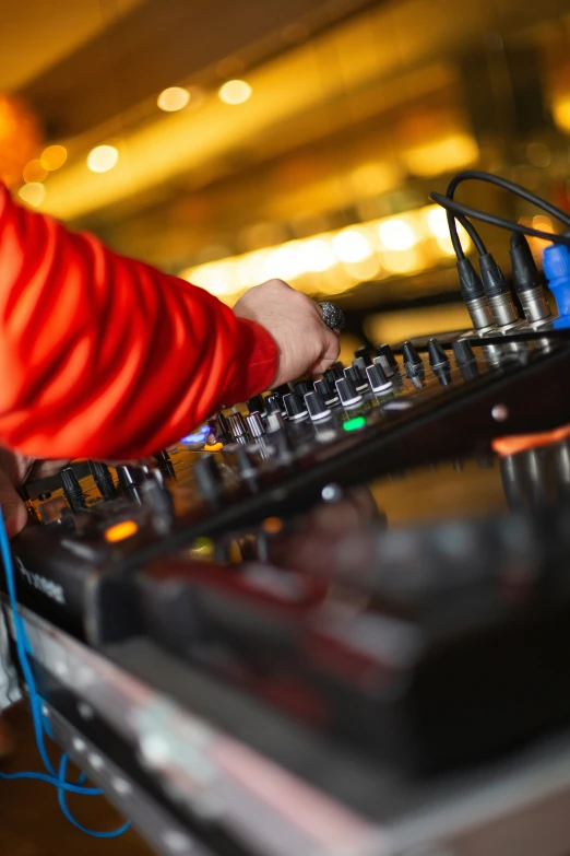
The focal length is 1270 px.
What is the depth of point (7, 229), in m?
0.595
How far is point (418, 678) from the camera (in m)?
0.395
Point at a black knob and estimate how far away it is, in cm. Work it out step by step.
Pixel: (158, 504)
Edges: (150, 478), (167, 530)
Size in pixels = sqrt((167 - 150)^2 + (530 - 478)^2) = 55 px
Real size ≈ 2.4 cm
Distance = focal length * real size / size in pixels = 1270 * 2.4 / 55 = 55.4 cm
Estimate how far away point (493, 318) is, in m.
0.753
